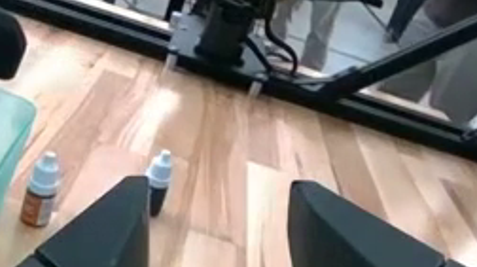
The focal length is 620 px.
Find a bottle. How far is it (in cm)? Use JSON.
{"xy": [38, 209], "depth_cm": 37.8}
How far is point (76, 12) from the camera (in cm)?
81.4
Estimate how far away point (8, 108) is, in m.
0.388
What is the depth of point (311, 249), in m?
0.093
